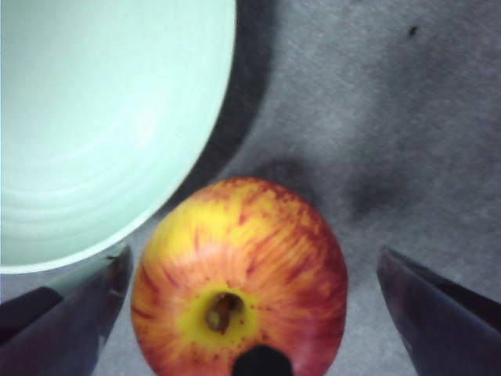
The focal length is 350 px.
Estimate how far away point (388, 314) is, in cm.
15.8
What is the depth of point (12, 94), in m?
0.166
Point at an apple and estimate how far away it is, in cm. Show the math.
Position in the image: (239, 273)
Edge pixels: (135, 276), (346, 276)
Apparent size = 346 - 135 = 211 px
Real size ≈ 6.3 cm
Depth = focal length · real size / apparent size = 350 · 6.3 / 211 = 10.5 cm
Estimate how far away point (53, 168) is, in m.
0.168
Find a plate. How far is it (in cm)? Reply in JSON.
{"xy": [93, 118], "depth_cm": 16.3}
